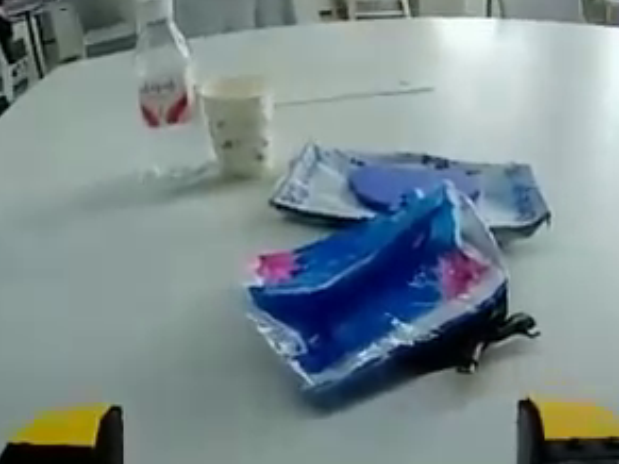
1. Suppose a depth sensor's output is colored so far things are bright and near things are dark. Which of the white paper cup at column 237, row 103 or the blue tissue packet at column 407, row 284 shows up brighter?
the white paper cup
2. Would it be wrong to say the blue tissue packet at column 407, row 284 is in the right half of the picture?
no
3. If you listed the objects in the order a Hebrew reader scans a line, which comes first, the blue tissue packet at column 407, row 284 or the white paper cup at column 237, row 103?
the blue tissue packet
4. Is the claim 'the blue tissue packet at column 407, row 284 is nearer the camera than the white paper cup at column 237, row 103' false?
no
